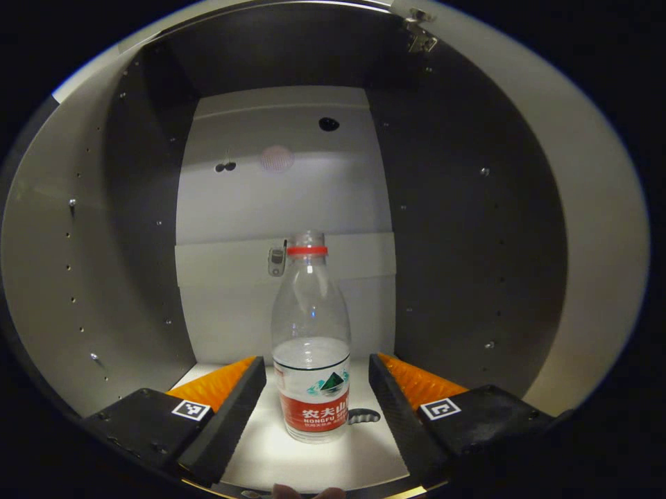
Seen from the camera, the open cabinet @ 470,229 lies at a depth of 172 mm.
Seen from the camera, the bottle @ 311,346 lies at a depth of 139 mm.
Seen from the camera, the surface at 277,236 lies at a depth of 328 mm.
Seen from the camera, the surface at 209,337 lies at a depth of 300 mm.
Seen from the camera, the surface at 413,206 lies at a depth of 274 mm.
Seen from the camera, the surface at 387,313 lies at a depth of 349 mm.
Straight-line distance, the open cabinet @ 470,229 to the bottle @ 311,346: 172 mm.
